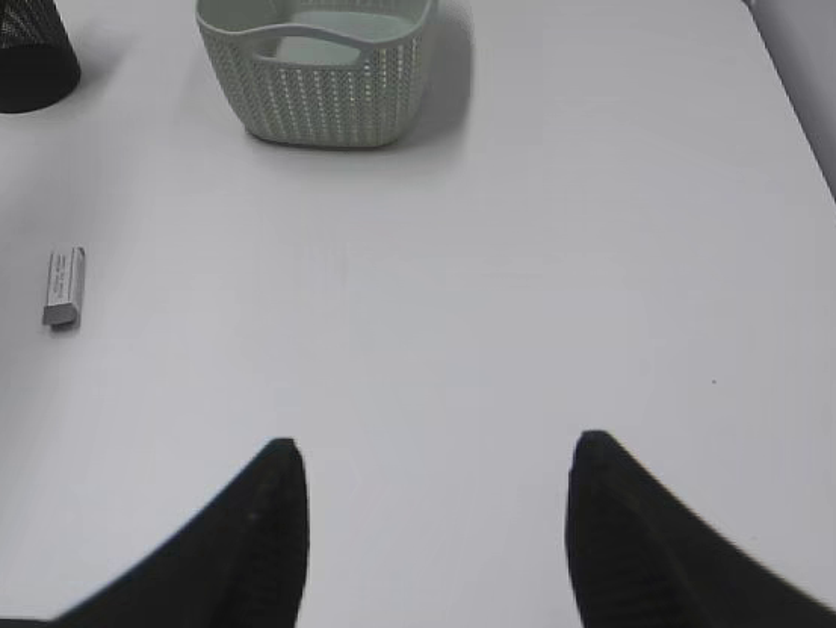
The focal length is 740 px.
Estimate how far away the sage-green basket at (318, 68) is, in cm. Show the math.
Physical size ≈ 13.4 cm
Opposite edges: (216, 74), (425, 74)
Apparent size = 425 - 216 = 209 px
Distance from the camera = focal length · physical size / apparent size = 740 · 13.4 / 209 = 47.4 cm
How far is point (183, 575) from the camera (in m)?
0.079
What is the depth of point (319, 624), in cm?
32.0
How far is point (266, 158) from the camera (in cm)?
50.8
